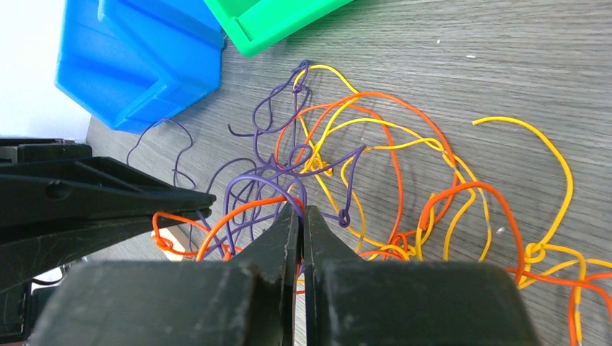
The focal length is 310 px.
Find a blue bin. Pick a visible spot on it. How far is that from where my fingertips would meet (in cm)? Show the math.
Where the fingertips would meet: at (301, 209), depth: about 14.9 cm
Blue bin: at (122, 86), depth: about 36.7 cm
Ahead = object depth - fingertip depth = 36.7 - 14.9 = 21.8 cm
Right of the fingertips: about -21.7 cm
Down from the fingertips: about -12.1 cm
Total distance = sqrt(ahead^2 + right^2 + down^2) = sqrt(21.8^2 + (-21.7)^2 + (-12.1)^2) = 33.1 cm
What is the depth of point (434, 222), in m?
0.17
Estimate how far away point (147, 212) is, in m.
0.17
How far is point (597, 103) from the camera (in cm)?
12.9
